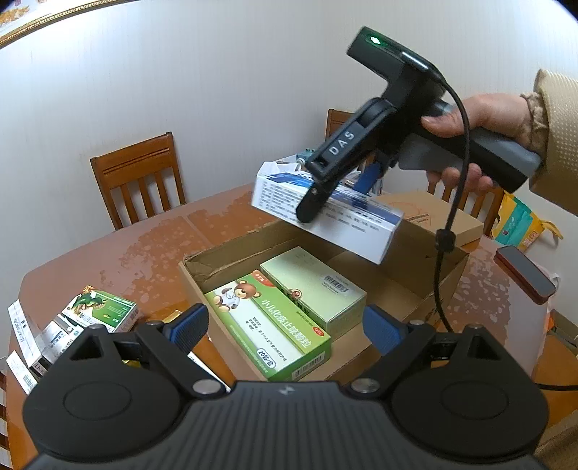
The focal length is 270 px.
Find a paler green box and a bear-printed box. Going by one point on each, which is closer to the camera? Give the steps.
Paler green box: at (314, 286), depth ≈ 32.7 cm
Bear-printed box: at (275, 325), depth ≈ 28.5 cm
Depths: 28.5 < 32.7
Closer: bear-printed box
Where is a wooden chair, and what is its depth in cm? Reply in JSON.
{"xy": [139, 177], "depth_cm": 99.4}
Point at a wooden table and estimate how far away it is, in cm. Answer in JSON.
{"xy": [152, 239], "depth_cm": 54.8}
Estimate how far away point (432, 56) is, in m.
0.828
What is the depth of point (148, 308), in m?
0.373
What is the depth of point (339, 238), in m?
0.226
